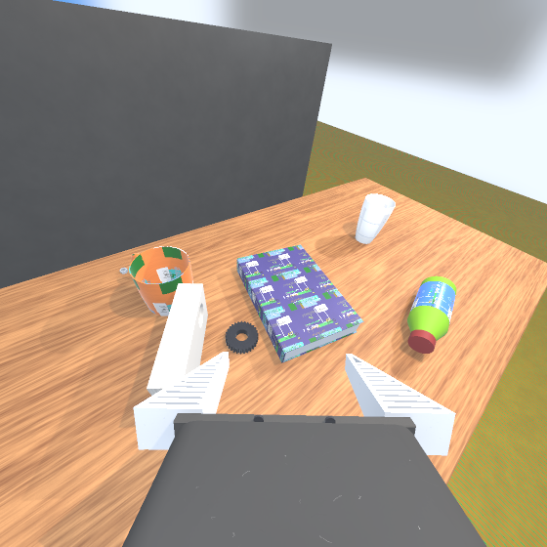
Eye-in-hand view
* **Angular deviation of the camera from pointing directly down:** 46 deg
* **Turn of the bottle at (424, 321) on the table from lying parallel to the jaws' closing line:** 54 deg
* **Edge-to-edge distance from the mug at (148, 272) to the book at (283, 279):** 7.5 centimeters
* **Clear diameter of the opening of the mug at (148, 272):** 7.0 centimeters
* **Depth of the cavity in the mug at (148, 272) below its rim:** 6.6 centimeters
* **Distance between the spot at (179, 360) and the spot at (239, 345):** 9.0 centimeters
